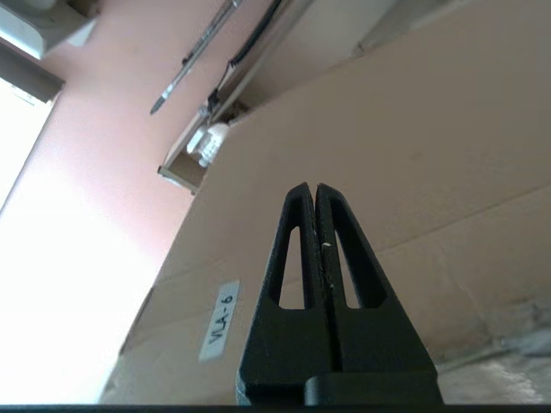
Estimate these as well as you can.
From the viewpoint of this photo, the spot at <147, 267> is 1.9m away.
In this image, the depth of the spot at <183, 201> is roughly 1.7m.
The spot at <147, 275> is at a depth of 1.9m.
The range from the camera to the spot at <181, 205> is 1.7m.
